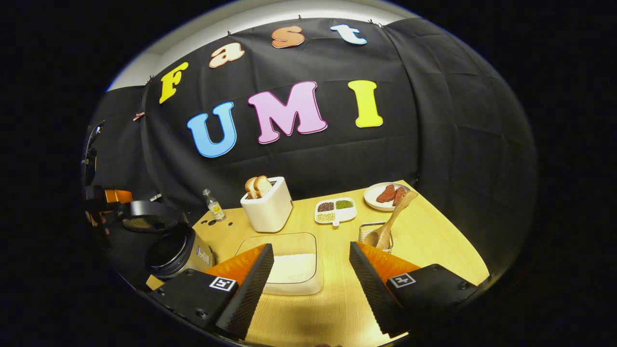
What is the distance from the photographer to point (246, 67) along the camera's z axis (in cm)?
61.2

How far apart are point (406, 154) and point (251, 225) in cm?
100.1

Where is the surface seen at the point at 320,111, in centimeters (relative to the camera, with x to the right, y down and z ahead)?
(5.6, -38.9, 73.1)

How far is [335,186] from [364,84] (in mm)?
707

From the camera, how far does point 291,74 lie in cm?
65.4

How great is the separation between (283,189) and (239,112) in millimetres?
534

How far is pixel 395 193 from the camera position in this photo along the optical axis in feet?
1.916

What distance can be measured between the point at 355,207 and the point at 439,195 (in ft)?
2.208

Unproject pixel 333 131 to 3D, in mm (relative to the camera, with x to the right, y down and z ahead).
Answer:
(125, -275, 773)

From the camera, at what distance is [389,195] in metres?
0.586

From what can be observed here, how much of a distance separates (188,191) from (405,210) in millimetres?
1221

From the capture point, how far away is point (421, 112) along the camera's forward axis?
0.702 m

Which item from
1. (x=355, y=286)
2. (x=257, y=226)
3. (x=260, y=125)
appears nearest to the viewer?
(x=355, y=286)

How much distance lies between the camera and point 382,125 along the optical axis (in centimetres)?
77.7

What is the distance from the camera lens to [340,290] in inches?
10.51

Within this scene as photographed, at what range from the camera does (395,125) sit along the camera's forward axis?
0.781 metres

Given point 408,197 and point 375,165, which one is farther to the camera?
point 375,165

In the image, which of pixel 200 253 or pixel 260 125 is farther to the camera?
pixel 260 125

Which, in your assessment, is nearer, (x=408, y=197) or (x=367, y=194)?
(x=408, y=197)

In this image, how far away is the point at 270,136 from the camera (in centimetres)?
76.1

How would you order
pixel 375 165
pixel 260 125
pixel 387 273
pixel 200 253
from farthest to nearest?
1. pixel 375 165
2. pixel 260 125
3. pixel 200 253
4. pixel 387 273

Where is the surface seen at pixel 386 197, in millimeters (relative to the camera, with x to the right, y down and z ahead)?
(322, 96, 582)

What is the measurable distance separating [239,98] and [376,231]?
912 mm
